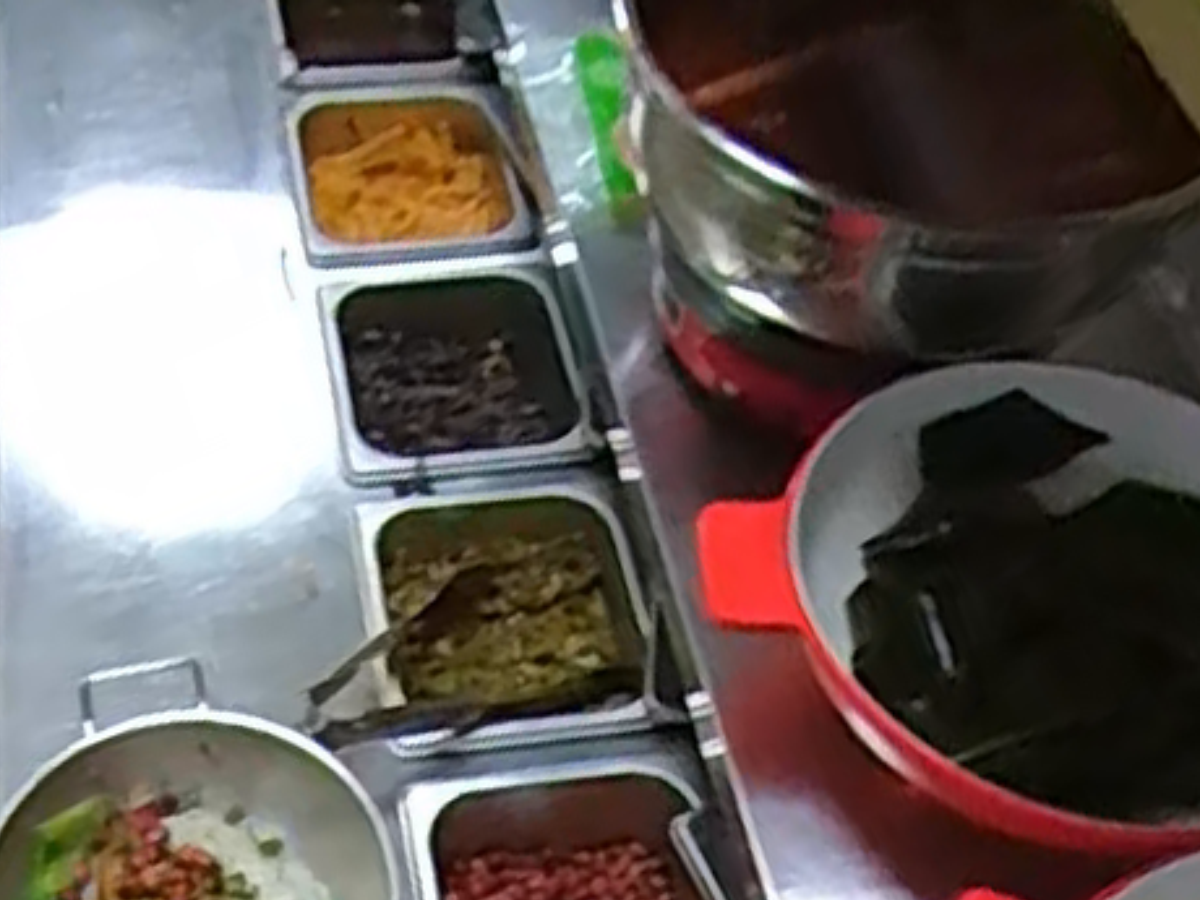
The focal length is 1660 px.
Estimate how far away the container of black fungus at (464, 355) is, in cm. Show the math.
Endpoints: (330, 391), (573, 351)
Physical size ≈ 16.1 cm
Apparent size = √((573 - 330)² + (391 - 351)²) = 246 px
Distance from the camera = focal length × physical size / apparent size = 1660 × 16.1 / 246 = 108.6 cm
